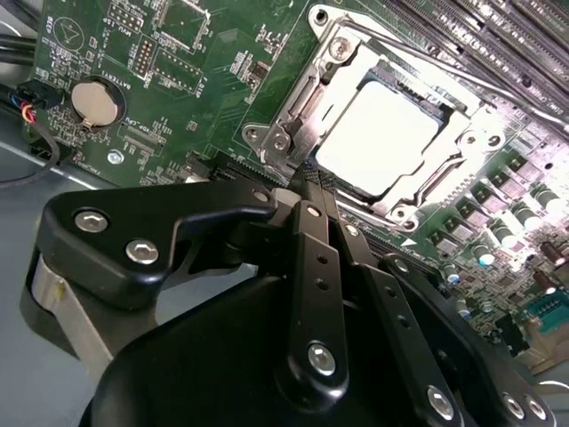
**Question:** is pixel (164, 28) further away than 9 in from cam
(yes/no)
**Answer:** No.

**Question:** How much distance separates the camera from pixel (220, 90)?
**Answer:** Approx. 153 mm.

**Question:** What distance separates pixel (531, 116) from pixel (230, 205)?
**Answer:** Approx. 136 mm.

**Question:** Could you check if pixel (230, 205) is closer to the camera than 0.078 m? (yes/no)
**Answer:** No.

